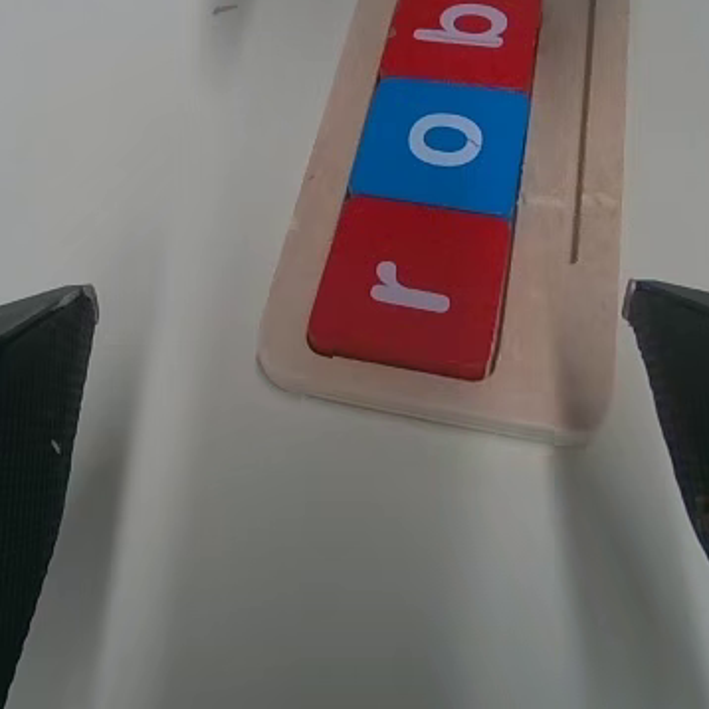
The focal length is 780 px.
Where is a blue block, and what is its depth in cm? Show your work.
Pixel: (444, 143)
Edges: (362, 130), (521, 156)
Apparent size = √((521 - 362)² + (156 - 130)²) = 161 px
Physical size ≈ 2.8 cm
Distance from the camera = focal length × physical size / apparent size = 780 × 2.8 / 161 = 13.6 cm
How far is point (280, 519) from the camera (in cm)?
11.7
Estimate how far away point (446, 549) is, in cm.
11.2
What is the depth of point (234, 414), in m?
0.13
